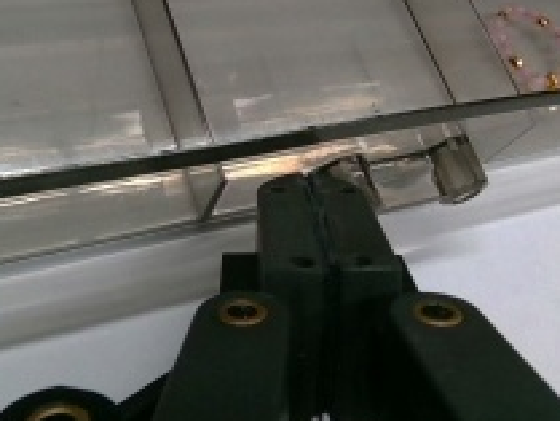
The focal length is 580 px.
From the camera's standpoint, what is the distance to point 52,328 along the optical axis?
0.313 feet

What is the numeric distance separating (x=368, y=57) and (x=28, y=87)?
7.9 cm

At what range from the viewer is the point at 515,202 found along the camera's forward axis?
0.14m

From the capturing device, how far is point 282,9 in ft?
0.47

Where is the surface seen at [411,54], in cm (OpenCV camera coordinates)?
(3.4, -4.0, 15.1)

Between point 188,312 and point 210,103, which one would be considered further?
point 210,103

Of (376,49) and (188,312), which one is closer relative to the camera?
(188,312)

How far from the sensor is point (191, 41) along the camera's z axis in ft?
0.43

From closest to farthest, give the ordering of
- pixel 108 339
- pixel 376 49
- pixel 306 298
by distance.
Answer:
pixel 306 298 < pixel 108 339 < pixel 376 49

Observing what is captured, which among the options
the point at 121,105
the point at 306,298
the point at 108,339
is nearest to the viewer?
the point at 306,298

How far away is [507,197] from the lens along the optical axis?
0.458ft

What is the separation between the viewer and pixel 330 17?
0.484ft

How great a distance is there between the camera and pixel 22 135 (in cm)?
10.8

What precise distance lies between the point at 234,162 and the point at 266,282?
2.0 cm

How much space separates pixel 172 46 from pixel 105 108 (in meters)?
0.02

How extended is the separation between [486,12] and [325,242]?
118 mm

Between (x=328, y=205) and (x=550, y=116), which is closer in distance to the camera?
(x=328, y=205)

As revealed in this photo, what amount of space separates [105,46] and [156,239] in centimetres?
4.7

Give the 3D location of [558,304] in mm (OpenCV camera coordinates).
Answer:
(62, 21, 130)

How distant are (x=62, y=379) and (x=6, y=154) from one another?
0.04 m

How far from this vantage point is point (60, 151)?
0.11m

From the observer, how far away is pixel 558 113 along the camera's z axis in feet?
0.37

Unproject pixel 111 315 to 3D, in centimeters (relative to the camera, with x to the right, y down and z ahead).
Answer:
(-2.9, 1.8, 9.9)
